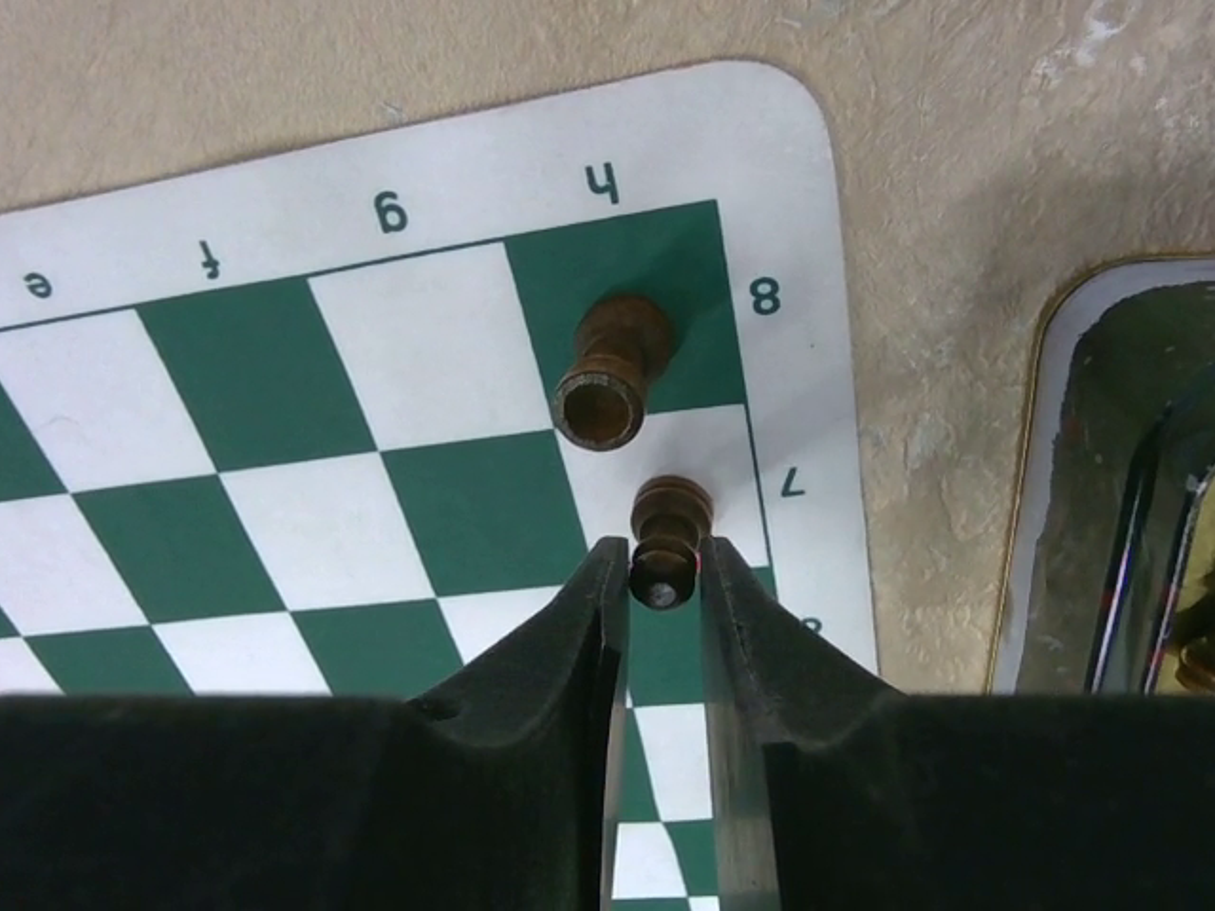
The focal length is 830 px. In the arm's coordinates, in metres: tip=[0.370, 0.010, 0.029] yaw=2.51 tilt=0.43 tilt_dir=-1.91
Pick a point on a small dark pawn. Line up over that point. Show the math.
Small dark pawn: pixel (671, 520)
Spot straight below the gripper: (663, 552)
Offset right in the picture ~ 0.001 m
Offset up in the picture ~ 0.003 m
Picture right, in the arm's axes = (cos(yaw), sin(yaw)) = (cos(2.51), sin(2.51)) = (-0.807, 0.590)
Picture up, in the arm's axes = (-sin(yaw), cos(yaw)) = (-0.590, -0.807)
Move = offset right * picture right + offset up * picture up = 0.001 * (-0.807, 0.590) + 0.003 * (-0.590, -0.807) = (-0.003, -0.002) m
New position = tip + move = (0.370, 0.010) + (-0.003, -0.002) = (0.367, 0.008) m
Distance to move = sqrt((-0.003)**2 + (-0.002)**2) = 0.004 m
Lined up before the move (within 0.02 m)? 0.004 < 0.02, so yes
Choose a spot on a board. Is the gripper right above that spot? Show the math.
Board: pixel (223, 483)
Spot straight below the gripper: (663, 552)
Offset right in the picture ~ -0.095 m
Offset up in the picture ~ 0.000 m
Picture right, in the arm's axes = (cos(yaw), sin(yaw)) = (cos(2.51), sin(2.51)) = (-0.807, 0.590)
Picture up, in the arm's axes = (-sin(yaw), cos(yaw)) = (-0.590, -0.807)
Move = offset right * picture right + offset up * picture up = -0.095 * (-0.807, 0.590) + 0.000 * (-0.590, -0.807) = (0.077, -0.056) m
New position = tip + move = (0.370, 0.010) + (0.077, -0.056) = (0.447, -0.046) m
Distance to move = sqrt(0.077**2 + (-0.056)**2) = 0.095 m
Lined up (within 0.02 m)? 0.095 >= 0.02, so no
